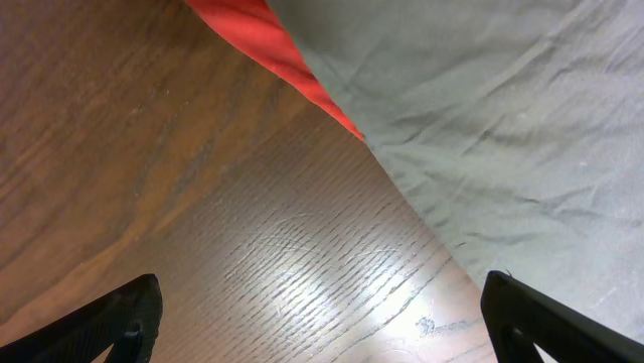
How far the fingers are from the khaki-grey garment located at (486, 89) (m)? A rough figure will do. Tell me briefly.
roughly 0.17 metres

Before grasping the red garment located at (243, 19), what lateral and vertical alignment move is needed (m)? A rough figure will do. Tell me briefly.
Adjust 0.04 metres left and 0.08 metres up.

how far till the fingertips are even with the red garment located at (243, 19)
(in m) A rough figure will do. Tell me briefly.
0.13 metres or so.

